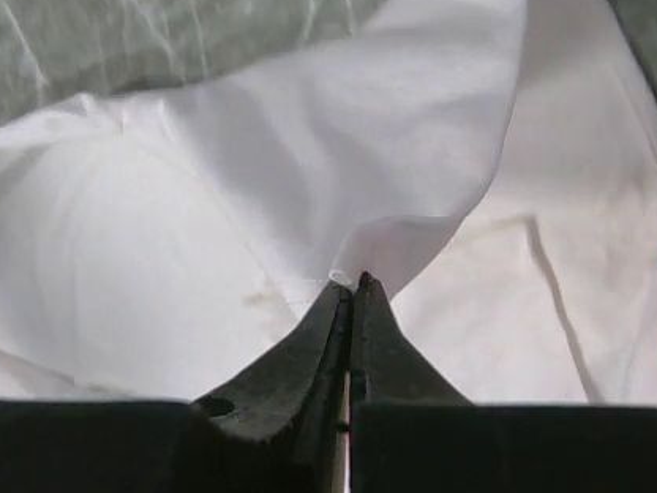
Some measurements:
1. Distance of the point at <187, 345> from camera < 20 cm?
No.
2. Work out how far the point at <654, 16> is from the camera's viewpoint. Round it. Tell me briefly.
Approximately 22 cm.
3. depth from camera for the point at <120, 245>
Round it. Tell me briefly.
Roughly 45 cm.
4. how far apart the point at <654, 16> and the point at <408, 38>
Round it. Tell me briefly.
It comes to 10 cm.
